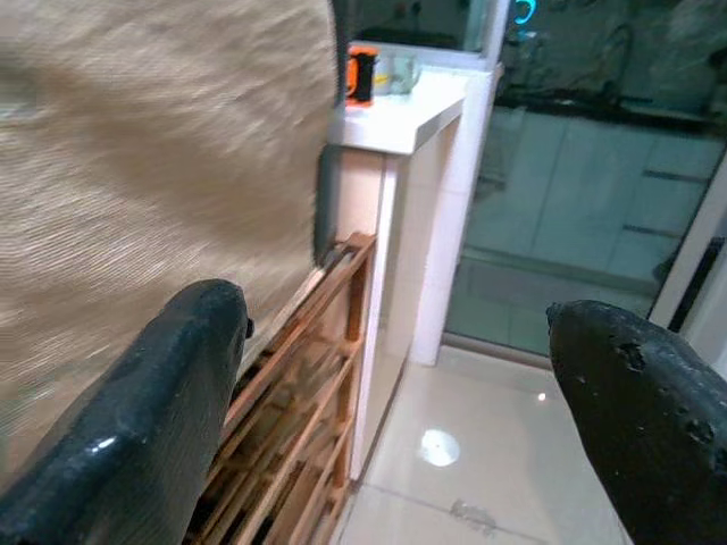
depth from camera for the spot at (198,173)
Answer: Estimated at 259 millimetres.
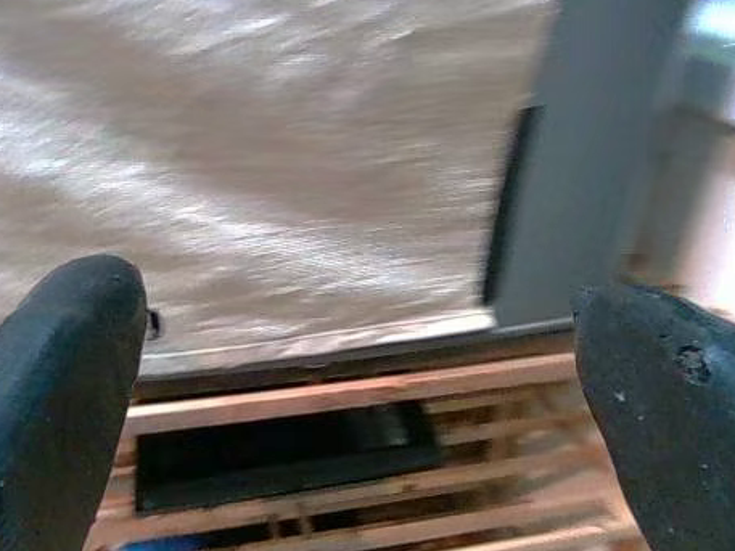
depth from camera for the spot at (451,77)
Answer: Estimated at 321 millimetres.
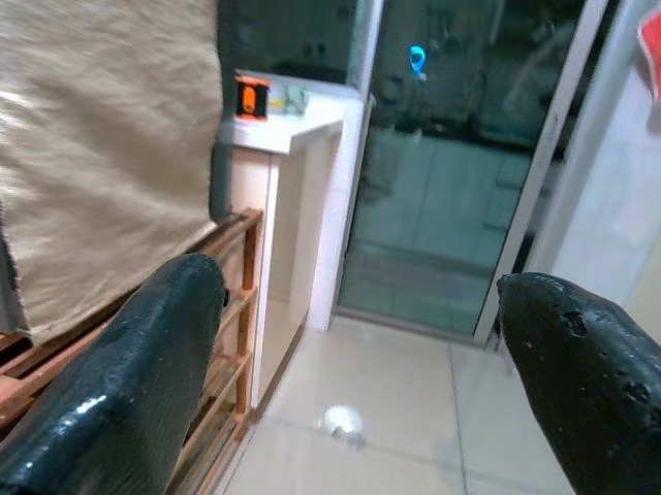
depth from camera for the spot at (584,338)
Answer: Estimated at 70 millimetres.
